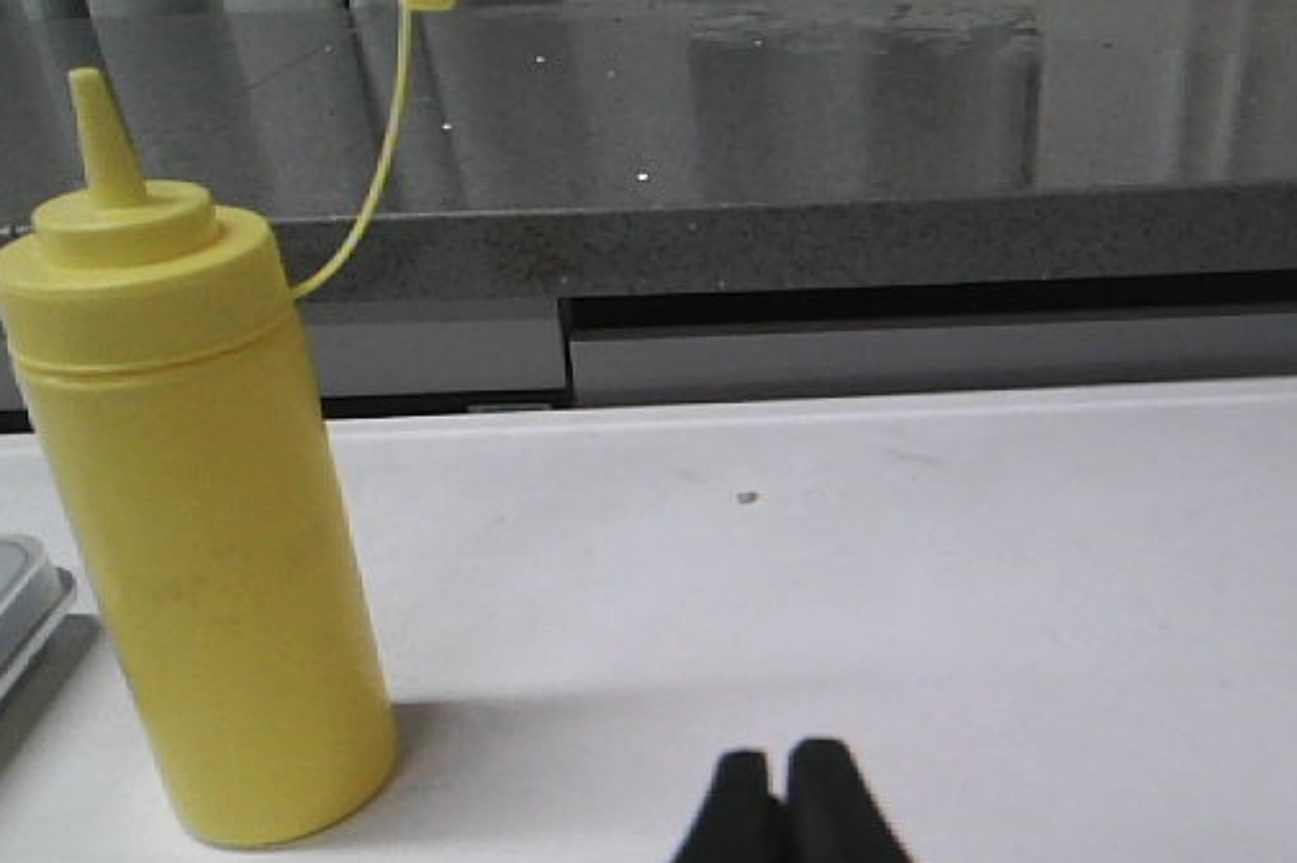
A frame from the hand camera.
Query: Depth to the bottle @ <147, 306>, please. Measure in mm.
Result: 275 mm
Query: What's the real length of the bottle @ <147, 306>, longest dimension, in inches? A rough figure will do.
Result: 8 in
